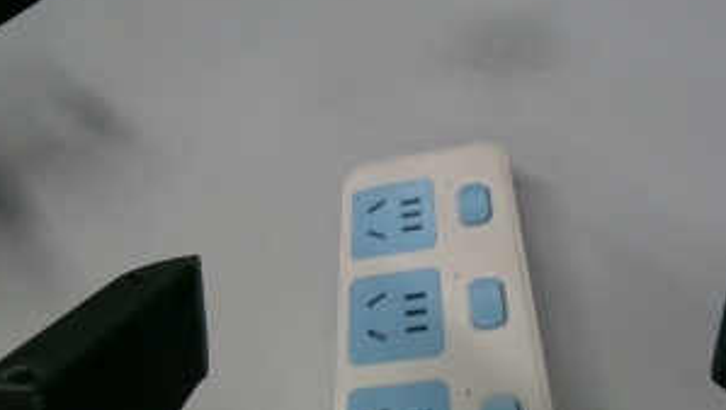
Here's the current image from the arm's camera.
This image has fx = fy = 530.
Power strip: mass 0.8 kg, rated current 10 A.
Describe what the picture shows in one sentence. A white power strip with blue socket panels and blue switches lies on a plain light grey surface, with dark gripper parts at the edges of the view.
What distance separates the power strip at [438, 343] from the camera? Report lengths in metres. 0.17 m.
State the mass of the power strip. 0.8 kg
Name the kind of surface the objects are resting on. A plain light grey surface
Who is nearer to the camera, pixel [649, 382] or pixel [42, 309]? Pixel [649, 382].
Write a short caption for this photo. White and blue power strip
